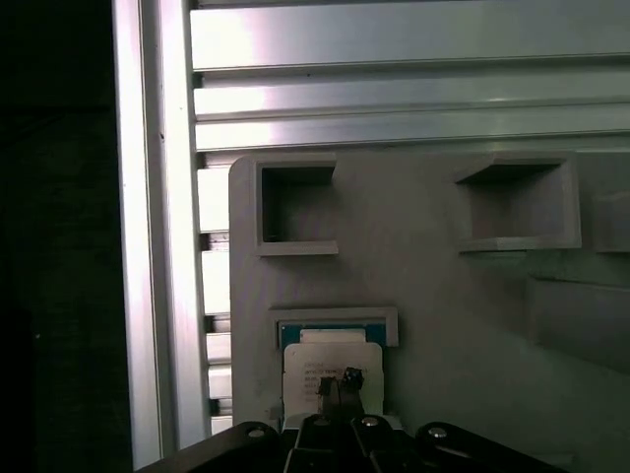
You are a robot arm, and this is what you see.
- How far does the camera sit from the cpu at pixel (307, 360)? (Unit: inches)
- 6.6 in
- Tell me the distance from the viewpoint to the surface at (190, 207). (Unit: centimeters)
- 18.9 cm
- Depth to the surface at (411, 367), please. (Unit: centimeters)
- 18.5 cm
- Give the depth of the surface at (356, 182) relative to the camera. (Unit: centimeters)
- 18.7 cm
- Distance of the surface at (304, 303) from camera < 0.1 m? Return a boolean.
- false
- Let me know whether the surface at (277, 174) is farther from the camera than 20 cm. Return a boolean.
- false
